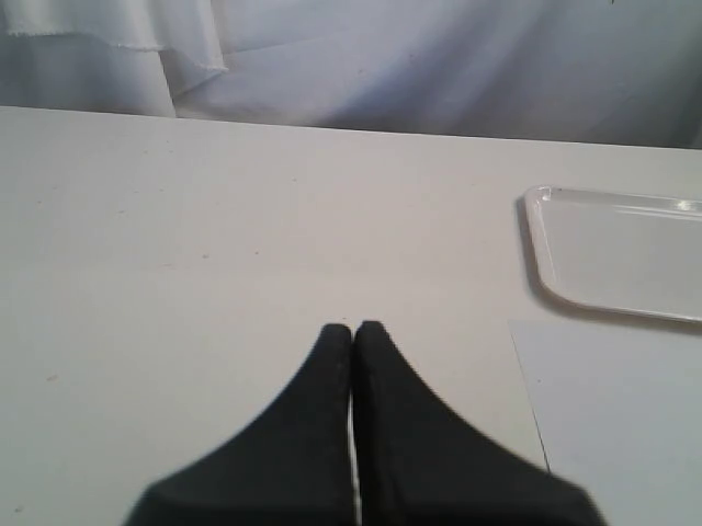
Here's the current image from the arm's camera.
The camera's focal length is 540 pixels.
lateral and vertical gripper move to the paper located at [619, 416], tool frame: right by 16.1 cm; down by 14.5 cm
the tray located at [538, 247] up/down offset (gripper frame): down by 10.2 cm
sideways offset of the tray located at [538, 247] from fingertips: right by 16.4 cm
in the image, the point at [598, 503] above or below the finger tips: below
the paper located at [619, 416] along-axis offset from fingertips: 17.0 cm
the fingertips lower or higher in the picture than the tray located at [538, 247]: lower
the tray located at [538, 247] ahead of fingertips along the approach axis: 34.2 cm
